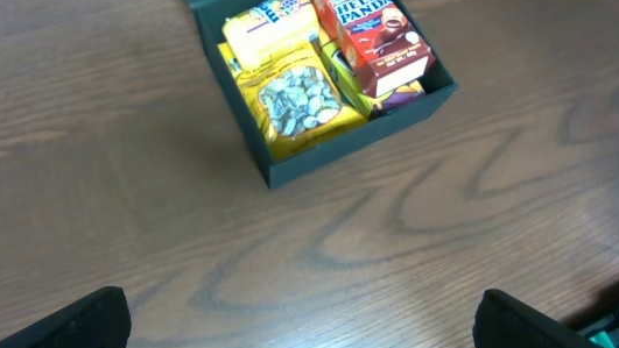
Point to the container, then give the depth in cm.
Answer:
[308,156], 34.3 cm

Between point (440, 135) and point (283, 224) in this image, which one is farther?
point (440, 135)

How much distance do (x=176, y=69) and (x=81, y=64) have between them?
108 mm

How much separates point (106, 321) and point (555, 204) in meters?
0.47

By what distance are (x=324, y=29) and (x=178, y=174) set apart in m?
0.22

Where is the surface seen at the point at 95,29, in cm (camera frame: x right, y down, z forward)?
(-25.2, -16.9, 43.4)

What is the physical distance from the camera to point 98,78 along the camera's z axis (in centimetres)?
41.7

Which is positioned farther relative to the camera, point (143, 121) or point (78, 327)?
point (143, 121)

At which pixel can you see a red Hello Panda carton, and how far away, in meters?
(366, 23), 0.361 meters

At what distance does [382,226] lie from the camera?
1.316ft

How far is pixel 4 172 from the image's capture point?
0.38 m

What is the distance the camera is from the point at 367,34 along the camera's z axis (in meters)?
0.36

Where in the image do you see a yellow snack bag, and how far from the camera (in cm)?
[296,98], 39.5 cm

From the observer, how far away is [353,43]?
0.36 metres

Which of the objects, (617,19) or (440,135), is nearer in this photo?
(440,135)

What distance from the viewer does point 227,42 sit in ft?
1.30

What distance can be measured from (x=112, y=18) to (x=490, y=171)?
47.4 centimetres

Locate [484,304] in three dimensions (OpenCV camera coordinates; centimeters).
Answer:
(4.3, 3.2, 9.3)

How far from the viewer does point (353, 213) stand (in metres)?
0.40

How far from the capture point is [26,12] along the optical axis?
432 millimetres
